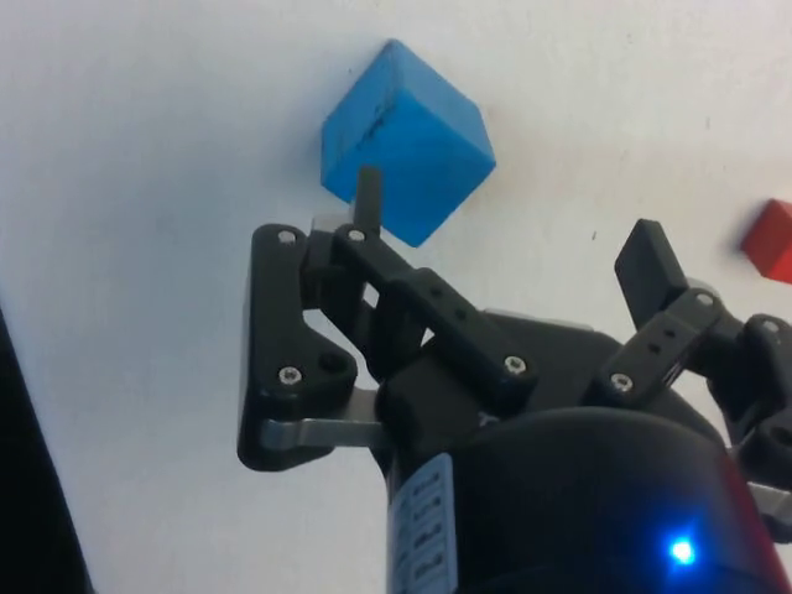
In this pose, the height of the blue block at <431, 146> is 0.053 meters.
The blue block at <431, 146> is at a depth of 0.280 meters.
